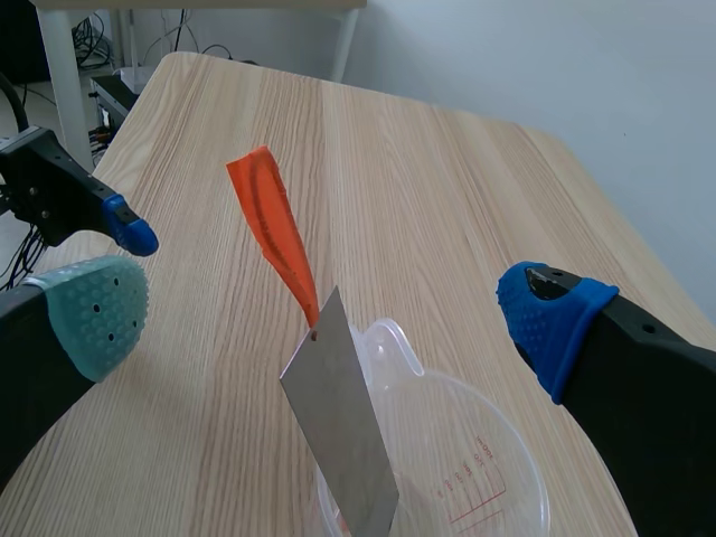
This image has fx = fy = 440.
<question>The spot at (356, 455) to the spot at (107, 218), how far (cm)?</question>
<answer>17.1</answer>
<question>From the camera's point of view, is the spot at (356, 455) or the orange ribbon located at (274, 229) farther away?</question>
<answer>spot at (356, 455)</answer>
<question>If I drew a straight line from the spot at (597, 473) to the spot at (62, 44), how long would it be (cm)?</question>
<answer>101.3</answer>
<question>the camera and the grey metal plate located at (341, 436) less than 40 cm apart? (Y/N)</question>
<answer>Y.</answer>
<question>What's the depth to the spot at (597, 473) (cm)?</question>
<answer>28.4</answer>
<question>What's the depth to the spot at (687, 34) (cm)?</question>
<answer>61.6</answer>
